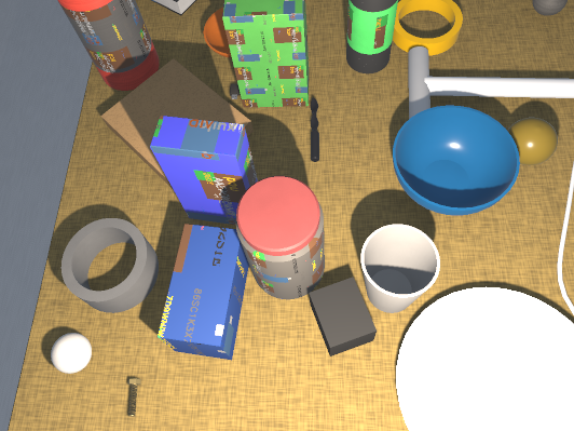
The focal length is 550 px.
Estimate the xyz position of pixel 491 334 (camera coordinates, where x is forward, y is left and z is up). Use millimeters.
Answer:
(596, -214, -124)

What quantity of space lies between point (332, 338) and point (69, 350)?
10.96 inches

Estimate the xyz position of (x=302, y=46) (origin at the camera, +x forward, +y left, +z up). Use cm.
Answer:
(63.0, -1.8, 19.6)

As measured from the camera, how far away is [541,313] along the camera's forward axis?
586mm

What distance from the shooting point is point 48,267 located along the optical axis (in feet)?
2.18

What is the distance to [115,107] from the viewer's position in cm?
72.7

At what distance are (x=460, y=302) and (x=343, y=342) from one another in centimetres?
13.6

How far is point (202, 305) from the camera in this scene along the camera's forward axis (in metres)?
0.56

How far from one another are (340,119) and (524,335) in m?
0.33

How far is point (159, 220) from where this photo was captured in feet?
2.23

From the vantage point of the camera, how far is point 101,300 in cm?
59.2

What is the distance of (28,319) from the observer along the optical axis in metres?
1.60

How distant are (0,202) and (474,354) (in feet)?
5.45

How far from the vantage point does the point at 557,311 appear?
58.2cm
